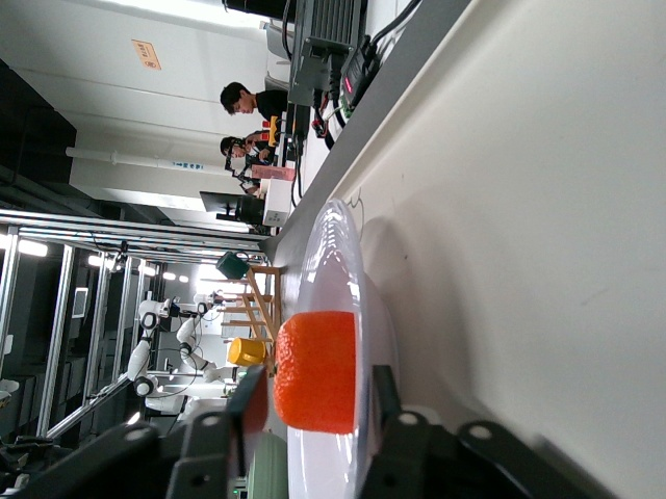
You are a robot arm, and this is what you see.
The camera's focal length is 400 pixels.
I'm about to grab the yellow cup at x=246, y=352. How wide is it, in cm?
around 6.2 cm
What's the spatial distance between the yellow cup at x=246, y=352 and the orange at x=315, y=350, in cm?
around 81.6 cm
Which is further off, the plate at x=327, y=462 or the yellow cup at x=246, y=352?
the yellow cup
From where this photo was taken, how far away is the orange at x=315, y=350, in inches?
around 7.8 in
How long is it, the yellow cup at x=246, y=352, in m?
around 0.089 m
